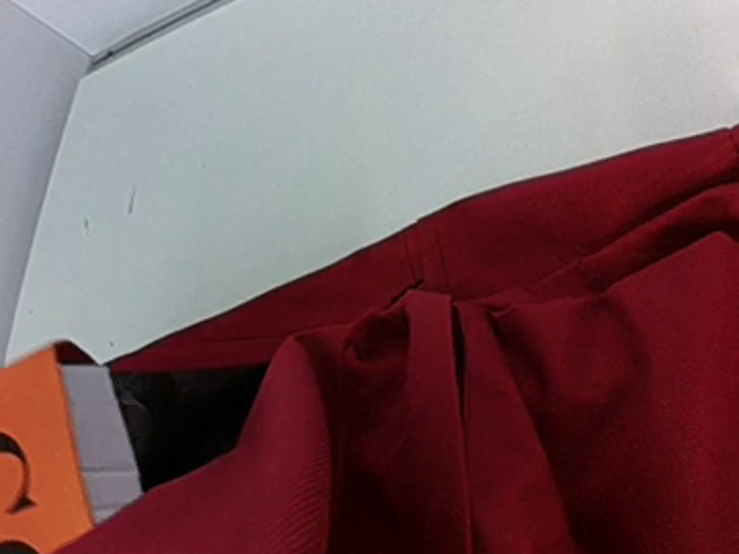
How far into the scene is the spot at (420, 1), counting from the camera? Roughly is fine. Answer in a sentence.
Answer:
I'd say 18 in.
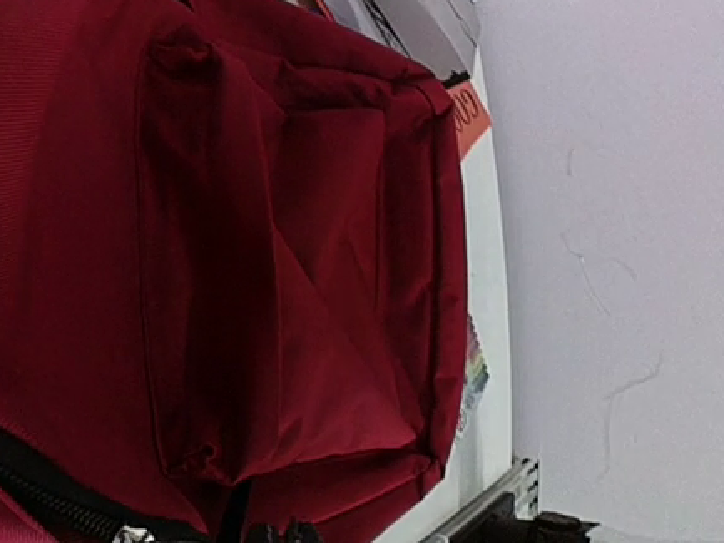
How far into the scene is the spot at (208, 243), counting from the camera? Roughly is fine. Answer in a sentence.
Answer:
I'd say 10 in.
